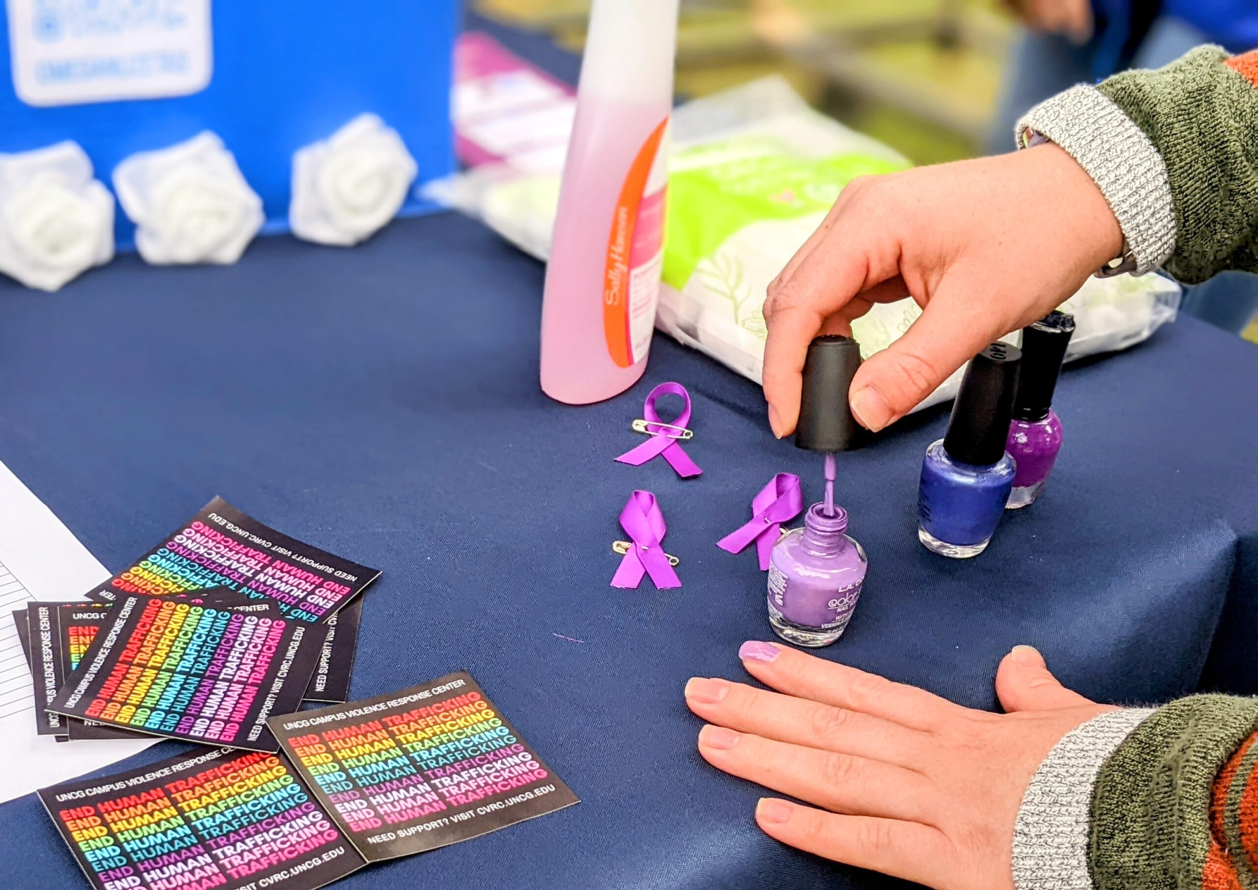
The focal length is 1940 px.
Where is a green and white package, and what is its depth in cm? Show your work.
Pixel: (761, 228)
Opposite edges: (434, 187), (1174, 308)
Size in pixels = sqrt((1174 - 434)^2 + (308 - 187)^2) = 750 px
Actual size: about 32.4 cm
Distance from the camera = focal length * actual size / size in pixels = 1940 * 32.4 / 750 = 83.8 cm
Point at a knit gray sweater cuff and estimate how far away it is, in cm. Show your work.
Pixel: (1112, 165)
Opposite edges: (1057, 95), (1173, 251)
Size in pixels = sqrt((1173 - 1057)^2 + (251 - 95)^2) = 194 px
Actual size: about 6.8 cm
Distance from the camera = focal length * actual size / size in pixels = 1940 * 6.8 / 194 = 68.0 cm
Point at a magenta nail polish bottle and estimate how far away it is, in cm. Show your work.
Pixel: (1038, 408)
Opposite edges: (1023, 506), (1050, 312)
Size in pixels = sqrt((1050 - 1023)^2 + (506 - 312)^2) = 196 px
Actual size: about 7.2 cm
Distance from the camera = focal length * actual size / size in pixels = 1940 * 7.2 / 196 = 71.3 cm
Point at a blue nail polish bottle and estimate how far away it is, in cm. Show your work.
Pixel: (970, 461)
Opposite edges: (947, 554), (1000, 343)
Size in pixels = sqrt((1000 - 947)^2 + (554 - 343)^2) = 218 px
Actual size: about 7.7 cm
Distance from the camera = focal length * actual size / size in pixels = 1940 * 7.7 / 218 = 68.5 cm
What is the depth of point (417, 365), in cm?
79.9
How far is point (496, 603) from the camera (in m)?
0.66
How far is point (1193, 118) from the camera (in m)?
0.68
